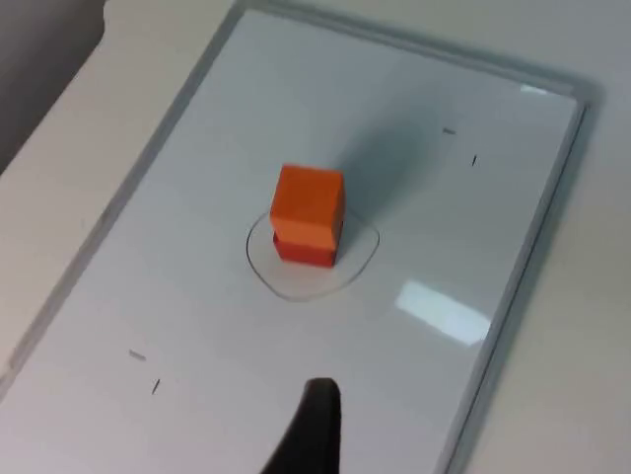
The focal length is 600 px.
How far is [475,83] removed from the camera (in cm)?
60.8

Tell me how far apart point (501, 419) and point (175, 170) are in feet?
1.259

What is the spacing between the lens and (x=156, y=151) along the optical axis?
2.059 feet

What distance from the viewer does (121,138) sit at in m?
0.647

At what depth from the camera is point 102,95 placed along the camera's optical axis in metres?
0.675

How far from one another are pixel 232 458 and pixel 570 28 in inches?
20.91

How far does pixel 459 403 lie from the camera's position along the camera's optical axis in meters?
0.489

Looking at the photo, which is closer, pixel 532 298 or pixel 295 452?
pixel 295 452

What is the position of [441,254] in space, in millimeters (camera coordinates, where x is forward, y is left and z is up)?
(540, -109, -5)

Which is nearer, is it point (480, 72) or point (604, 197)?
point (604, 197)

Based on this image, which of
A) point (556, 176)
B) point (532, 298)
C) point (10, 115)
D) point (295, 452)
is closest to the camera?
point (295, 452)

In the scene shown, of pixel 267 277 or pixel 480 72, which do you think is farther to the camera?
pixel 480 72

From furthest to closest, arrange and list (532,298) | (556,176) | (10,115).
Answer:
(10,115) > (556,176) > (532,298)

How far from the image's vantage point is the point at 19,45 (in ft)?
2.229

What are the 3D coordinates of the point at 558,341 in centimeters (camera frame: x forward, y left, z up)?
(50.4, -19.8, -7.7)

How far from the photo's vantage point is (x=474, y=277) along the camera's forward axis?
528 mm

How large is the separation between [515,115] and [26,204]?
0.500 metres

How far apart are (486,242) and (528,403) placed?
0.141 meters

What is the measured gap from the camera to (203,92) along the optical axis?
2.127 feet

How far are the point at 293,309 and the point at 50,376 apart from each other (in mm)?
224

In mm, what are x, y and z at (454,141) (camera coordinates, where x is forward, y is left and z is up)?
(584, -130, 103)

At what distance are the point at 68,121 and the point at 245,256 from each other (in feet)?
0.891

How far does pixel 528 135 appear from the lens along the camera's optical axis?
0.577 m
